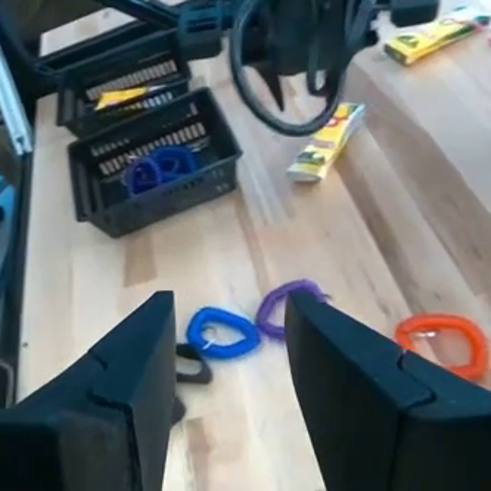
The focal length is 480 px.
Q1. Can you confirm the yellow packet seen at (313, 161) lies to the right of the end effector?
A. Yes B. No
A1. A

Q2. Along the approach direction, how far must the gripper still advance to reach the yellow packet seen at (313, 161)?
A. 3 inches B. 6 inches C. 12 inches D. 2 inches
A2. C

